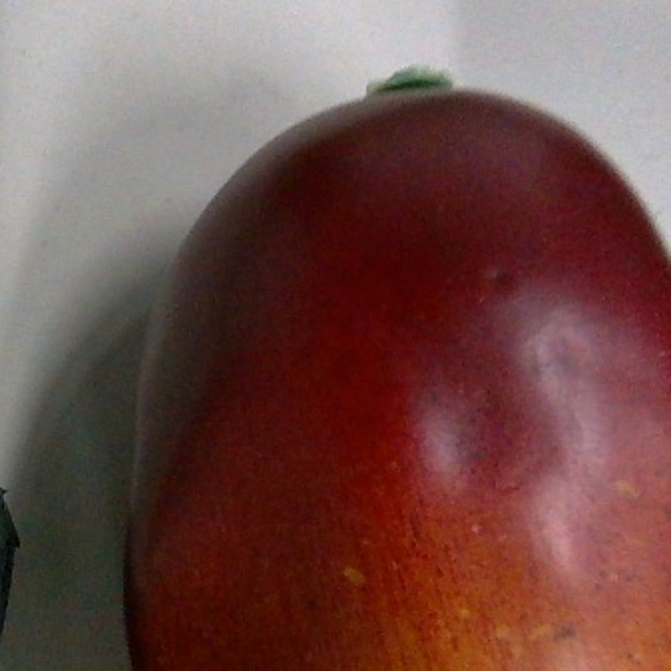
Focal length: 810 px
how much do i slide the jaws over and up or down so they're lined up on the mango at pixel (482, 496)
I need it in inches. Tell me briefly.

Move 0.3 in to the right and 1.1 in up.

